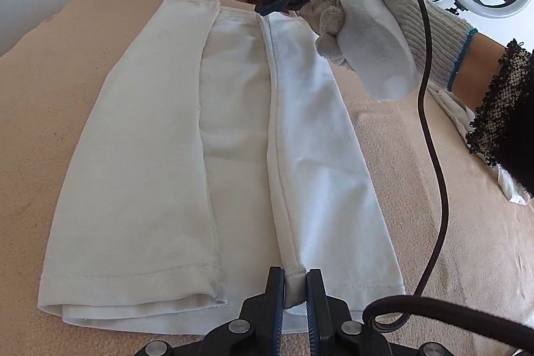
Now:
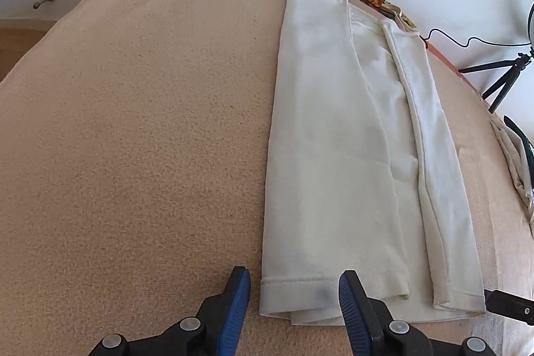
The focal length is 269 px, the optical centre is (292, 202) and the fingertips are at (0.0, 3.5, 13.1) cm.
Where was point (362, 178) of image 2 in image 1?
[161, 165]
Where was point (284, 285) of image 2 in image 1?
[50, 282]
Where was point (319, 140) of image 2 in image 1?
[116, 140]
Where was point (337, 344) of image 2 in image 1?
[122, 352]
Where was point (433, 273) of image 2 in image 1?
[283, 263]
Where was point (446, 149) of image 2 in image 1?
[328, 115]
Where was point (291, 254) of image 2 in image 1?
[59, 254]
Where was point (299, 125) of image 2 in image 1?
[98, 131]
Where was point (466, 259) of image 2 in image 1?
[358, 238]
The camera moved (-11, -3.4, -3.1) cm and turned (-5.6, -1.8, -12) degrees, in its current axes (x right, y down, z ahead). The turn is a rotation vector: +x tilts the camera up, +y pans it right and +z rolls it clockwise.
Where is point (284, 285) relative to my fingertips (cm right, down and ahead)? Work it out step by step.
In image 1: (50, 282)
Lens distortion: too large to triangulate
Depth ≈ 12.4 cm
Right of the camera ≈ -0.4 cm
Down from the camera ≈ 4.0 cm
From the fingertips = (right, down, depth) − fingertips = (-0.4, 4.0, 12.4) − (0.0, 3.5, 13.1) = (-0.4, 0.5, -0.7) cm
Would closing now pinch that exact spot? yes
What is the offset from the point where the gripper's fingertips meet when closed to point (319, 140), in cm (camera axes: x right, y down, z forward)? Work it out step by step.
In image 1: (116, 140)
Lens distortion: too large to triangulate
Depth ≈ 16.6 cm
Right of the camera = (x − centre x) × depth / focal length = (319 − 292) × 16.6 / 269 = 1.7 cm
Down from the camera = (y − centre y) × depth / focal length = (140 − 202) × 16.6 / 269 = -3.8 cm
From the fingertips = (right, down, depth) − fingertips = (1.7, -3.8, 16.6) − (0.0, 3.5, 13.1) = (1.7, -7.3, 3.5) cm
Would closing now pinch that exact spot? no
